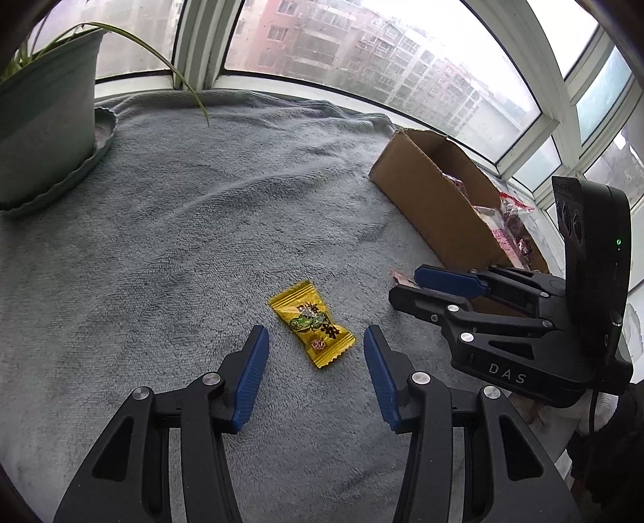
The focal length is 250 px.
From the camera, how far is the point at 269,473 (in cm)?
8.5

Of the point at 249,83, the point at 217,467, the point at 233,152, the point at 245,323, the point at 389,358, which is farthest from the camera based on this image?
the point at 249,83

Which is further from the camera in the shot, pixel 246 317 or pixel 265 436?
pixel 246 317

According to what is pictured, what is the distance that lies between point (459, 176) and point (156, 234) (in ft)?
1.191

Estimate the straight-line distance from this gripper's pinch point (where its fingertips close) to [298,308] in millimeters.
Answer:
16

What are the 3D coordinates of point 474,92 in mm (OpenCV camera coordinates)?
(338, -376, 350)

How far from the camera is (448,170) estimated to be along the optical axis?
0.302m

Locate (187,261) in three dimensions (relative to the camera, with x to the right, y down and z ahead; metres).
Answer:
(-0.073, -0.003, 0.126)

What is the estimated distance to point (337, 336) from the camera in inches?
5.07

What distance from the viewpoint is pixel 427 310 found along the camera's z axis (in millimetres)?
133

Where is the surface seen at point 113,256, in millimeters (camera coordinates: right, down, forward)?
(-117, -6, 107)

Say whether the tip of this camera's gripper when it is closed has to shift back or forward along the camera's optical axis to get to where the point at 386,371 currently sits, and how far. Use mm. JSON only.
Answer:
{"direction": "back", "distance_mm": 50}

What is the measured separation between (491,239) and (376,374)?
154mm

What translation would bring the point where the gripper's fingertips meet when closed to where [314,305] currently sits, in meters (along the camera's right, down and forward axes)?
(-0.002, -0.014, 0.005)

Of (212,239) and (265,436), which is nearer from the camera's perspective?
(265,436)

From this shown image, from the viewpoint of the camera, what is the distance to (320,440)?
0.337 feet

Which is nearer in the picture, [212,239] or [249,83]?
[212,239]

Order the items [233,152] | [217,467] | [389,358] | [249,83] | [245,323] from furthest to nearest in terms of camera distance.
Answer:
[249,83], [233,152], [245,323], [389,358], [217,467]

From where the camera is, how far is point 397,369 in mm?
80

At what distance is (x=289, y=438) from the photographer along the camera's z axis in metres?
0.098

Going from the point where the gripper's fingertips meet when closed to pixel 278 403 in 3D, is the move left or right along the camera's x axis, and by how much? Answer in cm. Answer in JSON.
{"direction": "left", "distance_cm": 1.9}

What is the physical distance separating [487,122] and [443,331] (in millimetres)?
630

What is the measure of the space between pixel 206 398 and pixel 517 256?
1.003 feet

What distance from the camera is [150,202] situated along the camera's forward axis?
0.435 feet

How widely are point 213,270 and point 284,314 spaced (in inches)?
1.84

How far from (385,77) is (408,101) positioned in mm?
77

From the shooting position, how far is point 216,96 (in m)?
0.213
